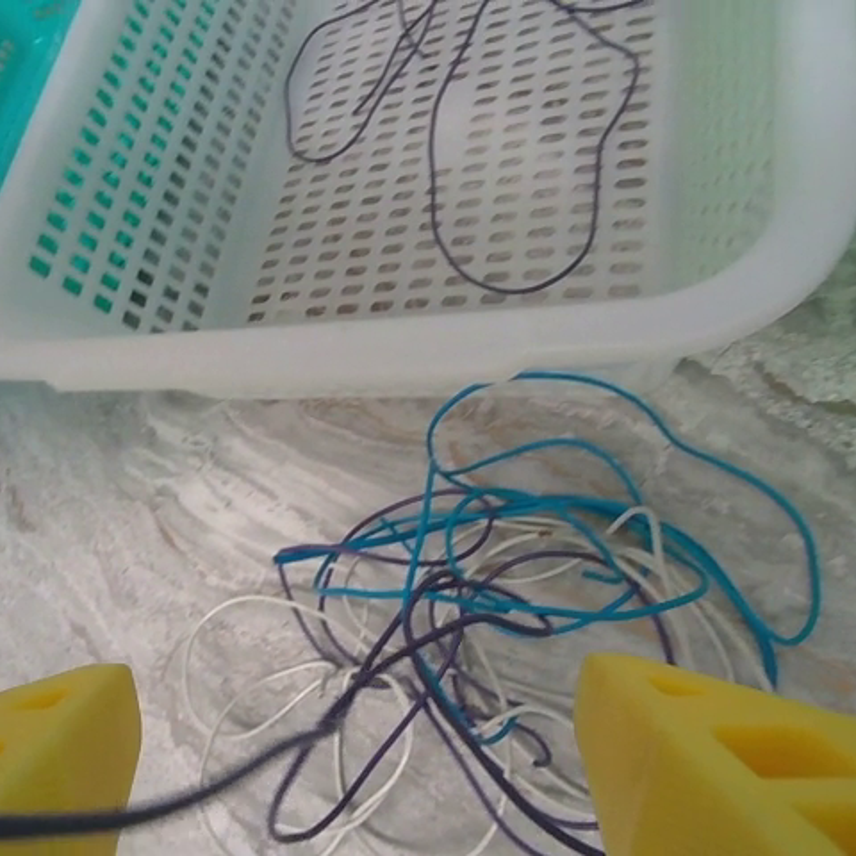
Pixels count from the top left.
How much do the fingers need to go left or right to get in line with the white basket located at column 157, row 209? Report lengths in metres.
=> left by 0.08 metres
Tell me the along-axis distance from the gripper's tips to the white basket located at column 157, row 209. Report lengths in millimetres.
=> 250 millimetres
